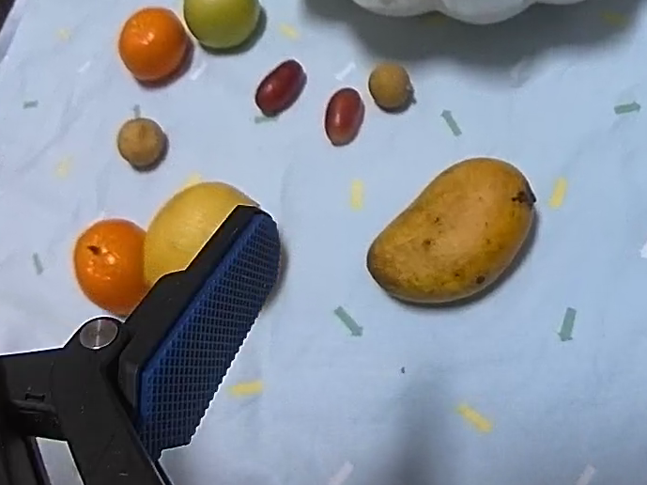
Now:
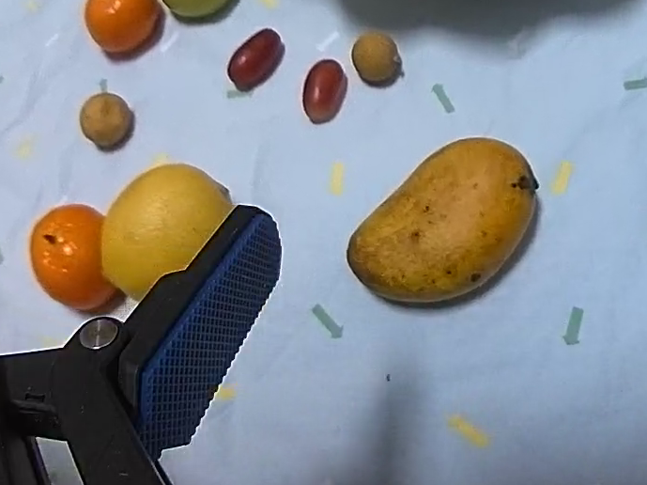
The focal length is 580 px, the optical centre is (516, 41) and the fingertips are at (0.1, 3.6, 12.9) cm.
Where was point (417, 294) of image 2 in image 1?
[429, 295]
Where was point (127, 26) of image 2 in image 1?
[159, 57]
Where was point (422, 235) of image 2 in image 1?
[433, 243]
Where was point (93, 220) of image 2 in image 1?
[134, 233]
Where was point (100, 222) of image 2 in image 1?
[142, 235]
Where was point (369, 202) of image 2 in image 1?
[386, 215]
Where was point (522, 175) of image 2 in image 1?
[521, 190]
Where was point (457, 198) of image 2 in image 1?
[464, 210]
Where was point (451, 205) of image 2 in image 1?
[458, 216]
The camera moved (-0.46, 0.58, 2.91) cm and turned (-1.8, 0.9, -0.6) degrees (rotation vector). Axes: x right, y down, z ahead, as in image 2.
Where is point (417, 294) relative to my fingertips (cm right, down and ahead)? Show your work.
Match in image 1: (429, 295)
Lens distortion: too large to triangulate
Depth by eye ≈ 18.7 cm
Right of the camera ≈ -3.5 cm
Down from the camera ≈ 8.8 cm
From the fingertips = (right, down, depth) - fingertips = (-3.5, 8.8, 18.7) - (0.1, 3.6, 12.9) = (-3.6, 5.2, 5.8) cm
Between the fingers? no
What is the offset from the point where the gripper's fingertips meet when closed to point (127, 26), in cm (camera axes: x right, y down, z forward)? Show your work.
Match in image 1: (159, 57)
Lens distortion: too large to triangulate
Depth by eye ≈ 25.9 cm
Right of the camera ≈ -20.8 cm
Down from the camera ≈ -0.8 cm
From the fingertips = (right, down, depth) - fingertips = (-20.8, -0.8, 25.9) - (0.1, 3.6, 12.9) = (-20.9, -4.4, 13.0) cm
Between the fingers? no
